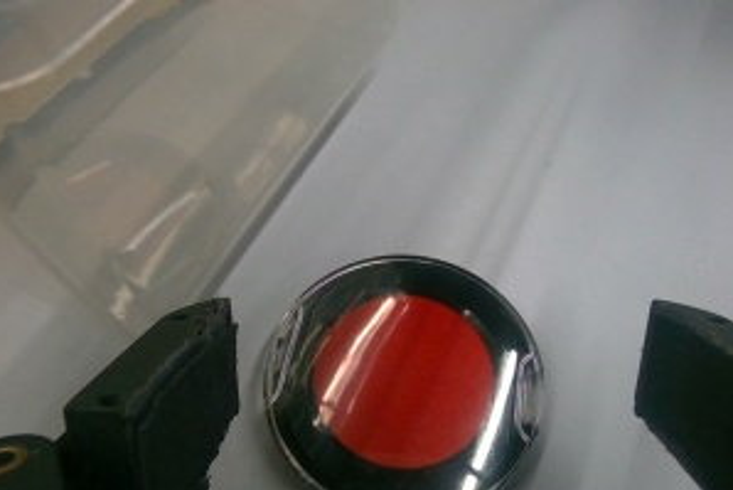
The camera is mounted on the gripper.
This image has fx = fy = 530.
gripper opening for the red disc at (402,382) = 1.6 in.
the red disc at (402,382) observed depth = 4.8 in.
